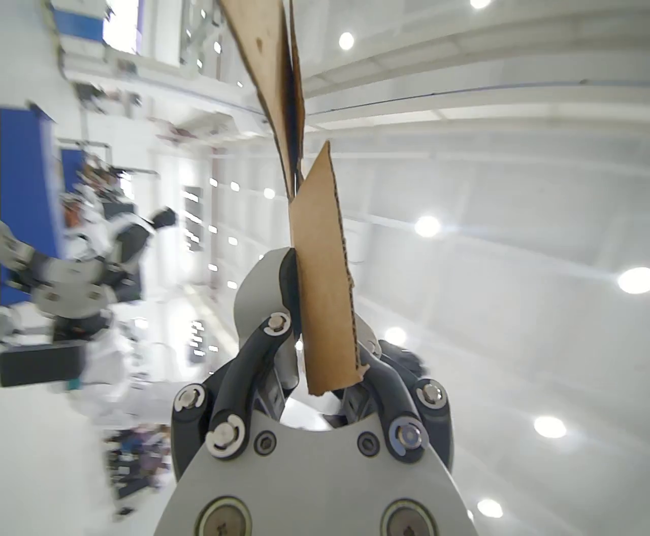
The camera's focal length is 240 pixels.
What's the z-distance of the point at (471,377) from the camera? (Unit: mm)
3308 millimeters
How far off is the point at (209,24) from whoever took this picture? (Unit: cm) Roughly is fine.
487 centimeters
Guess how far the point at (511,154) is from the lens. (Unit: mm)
2761 millimeters
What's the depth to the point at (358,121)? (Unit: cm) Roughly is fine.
399 centimeters
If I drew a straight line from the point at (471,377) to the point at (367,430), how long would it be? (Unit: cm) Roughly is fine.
414 centimeters
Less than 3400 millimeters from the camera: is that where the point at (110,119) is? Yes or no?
no
